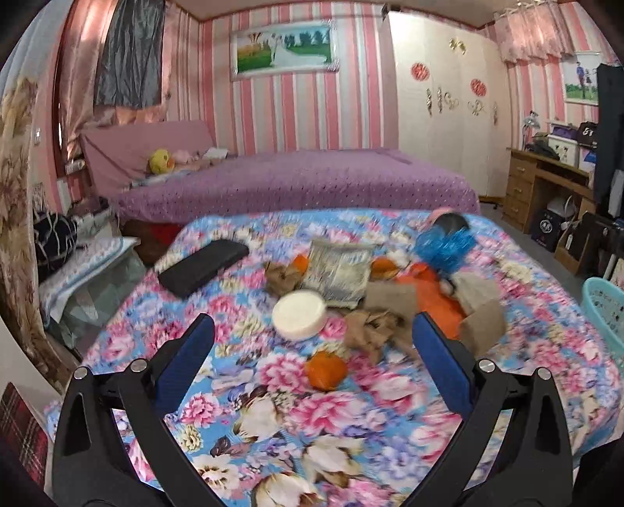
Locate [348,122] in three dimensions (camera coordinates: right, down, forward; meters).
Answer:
(0.448, -1.540, 2.646)

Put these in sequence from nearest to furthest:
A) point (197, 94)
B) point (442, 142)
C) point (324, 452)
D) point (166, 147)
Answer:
point (324, 452), point (166, 147), point (442, 142), point (197, 94)

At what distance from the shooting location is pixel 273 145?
281.2 centimetres

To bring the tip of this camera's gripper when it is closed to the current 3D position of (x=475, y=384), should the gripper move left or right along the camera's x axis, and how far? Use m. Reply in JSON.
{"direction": "right", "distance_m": 0.053}

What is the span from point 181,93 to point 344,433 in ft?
10.215

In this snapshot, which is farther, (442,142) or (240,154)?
(240,154)

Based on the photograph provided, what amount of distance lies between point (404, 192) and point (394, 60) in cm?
186.9

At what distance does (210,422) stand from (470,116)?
3009mm

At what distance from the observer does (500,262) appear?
1.049ft

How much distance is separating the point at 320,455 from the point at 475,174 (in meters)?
2.974

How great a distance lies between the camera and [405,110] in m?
2.002

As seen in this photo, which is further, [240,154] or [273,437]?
[240,154]

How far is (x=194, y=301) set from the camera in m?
0.288

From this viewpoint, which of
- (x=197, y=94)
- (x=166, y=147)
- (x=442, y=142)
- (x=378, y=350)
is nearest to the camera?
(x=378, y=350)

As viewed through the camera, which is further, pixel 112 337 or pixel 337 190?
pixel 337 190

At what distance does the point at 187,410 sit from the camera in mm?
153

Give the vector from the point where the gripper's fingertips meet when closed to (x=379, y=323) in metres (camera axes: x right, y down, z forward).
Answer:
(0.064, 0.036, 0.081)

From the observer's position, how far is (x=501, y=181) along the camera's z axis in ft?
7.162

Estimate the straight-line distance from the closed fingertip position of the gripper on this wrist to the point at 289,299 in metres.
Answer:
0.140

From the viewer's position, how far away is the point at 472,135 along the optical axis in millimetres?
2027

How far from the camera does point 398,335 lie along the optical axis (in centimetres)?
22.8

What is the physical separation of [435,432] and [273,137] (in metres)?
3.097

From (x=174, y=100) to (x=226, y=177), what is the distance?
1.739 m

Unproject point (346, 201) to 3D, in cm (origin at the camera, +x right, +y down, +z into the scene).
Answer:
(15.1, -20.6, 104.4)

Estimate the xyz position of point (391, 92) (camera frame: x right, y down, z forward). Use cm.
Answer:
(86.7, -169.2, 211.6)

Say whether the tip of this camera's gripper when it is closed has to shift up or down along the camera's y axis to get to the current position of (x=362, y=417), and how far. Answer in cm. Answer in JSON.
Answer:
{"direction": "down", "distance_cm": 9.6}

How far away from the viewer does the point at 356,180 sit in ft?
3.406
